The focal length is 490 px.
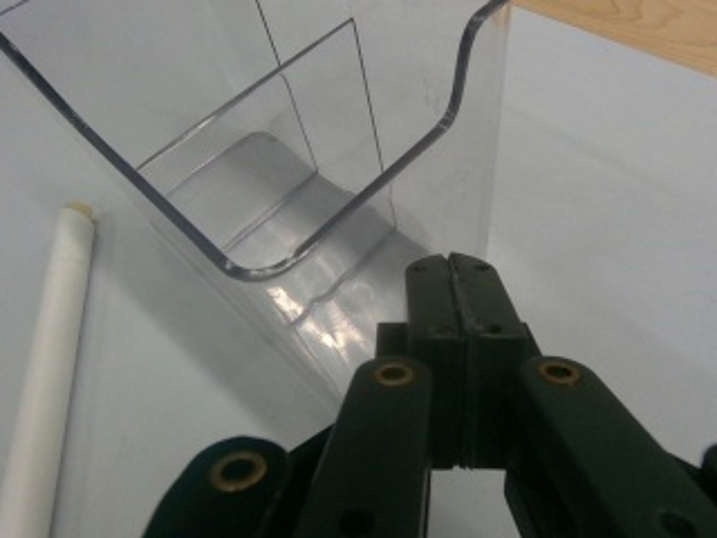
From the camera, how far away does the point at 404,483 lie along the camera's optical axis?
5.2cm

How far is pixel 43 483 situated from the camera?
0.476 feet

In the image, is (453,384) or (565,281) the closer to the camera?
(453,384)

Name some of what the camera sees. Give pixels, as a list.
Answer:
- clear organizer (299,169)

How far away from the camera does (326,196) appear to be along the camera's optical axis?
18.7 cm

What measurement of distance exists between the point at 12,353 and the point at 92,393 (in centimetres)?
3.8

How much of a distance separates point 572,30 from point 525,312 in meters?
0.146

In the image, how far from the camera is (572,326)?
5.60 inches

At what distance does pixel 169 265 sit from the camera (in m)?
0.184

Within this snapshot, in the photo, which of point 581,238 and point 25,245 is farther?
point 25,245

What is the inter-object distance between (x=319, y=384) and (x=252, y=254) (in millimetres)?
57

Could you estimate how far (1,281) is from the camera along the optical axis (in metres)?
0.195

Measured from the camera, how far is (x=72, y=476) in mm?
149

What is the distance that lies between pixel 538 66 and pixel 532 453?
18.6cm

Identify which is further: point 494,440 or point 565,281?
point 565,281

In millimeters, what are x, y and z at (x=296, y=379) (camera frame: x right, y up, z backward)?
(-18, -34, -151)

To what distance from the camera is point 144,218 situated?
0.654 ft

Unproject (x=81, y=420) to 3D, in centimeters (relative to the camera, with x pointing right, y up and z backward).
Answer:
(-8.6, -4.7, -15.8)
